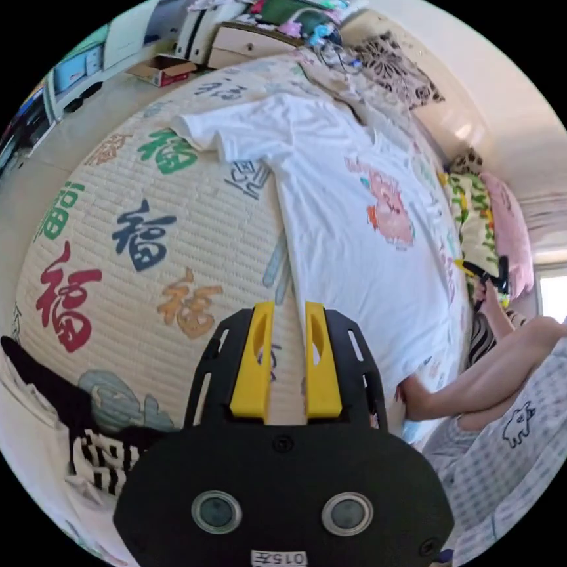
the point at x=401, y=230 z-depth (centimeters): 37
the point at x=268, y=286 z-depth (centimeters): 22
measured depth of the point at x=210, y=195 (centimeters): 21
estimated depth of the point at x=275, y=289 (centimeters): 22
the point at x=269, y=259–the point at x=399, y=323 distance (centimeters): 29
estimated depth of the point at x=269, y=259 (centimeters): 22
